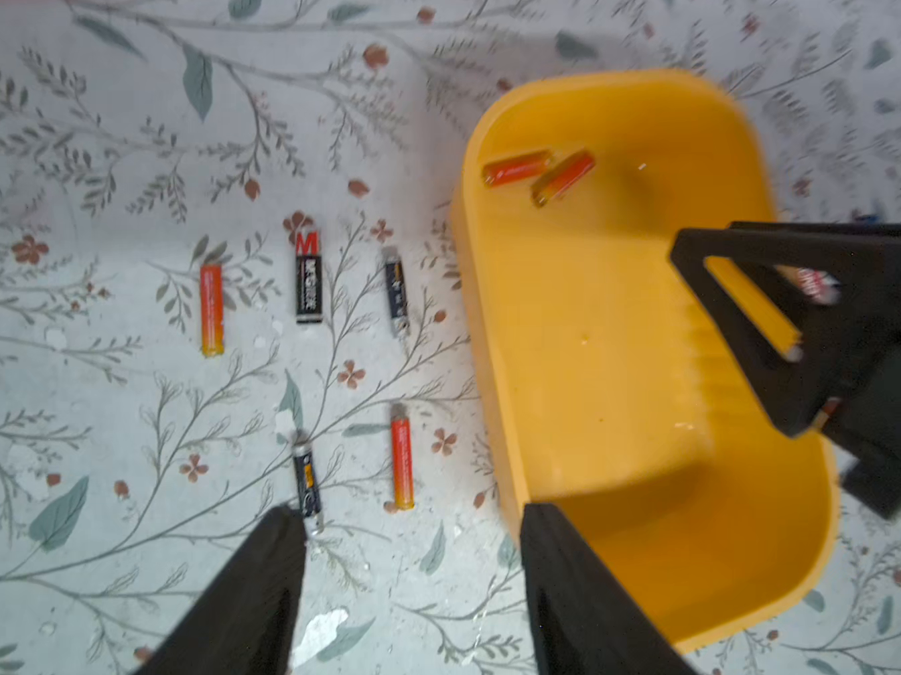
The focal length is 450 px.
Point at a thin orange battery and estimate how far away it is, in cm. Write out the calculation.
Pixel: (560, 179)
Edge pixels: (532, 199), (592, 156)
Span in the image = sqrt((592 - 532)**2 + (199 - 156)**2) = 74 px
True span ~ 4.5 cm
Distance from the camera = focal length * true span / span in the image = 450 * 4.5 / 74 = 27.4 cm
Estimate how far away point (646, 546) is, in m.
0.253
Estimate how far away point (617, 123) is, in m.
0.247
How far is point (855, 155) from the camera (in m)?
0.313
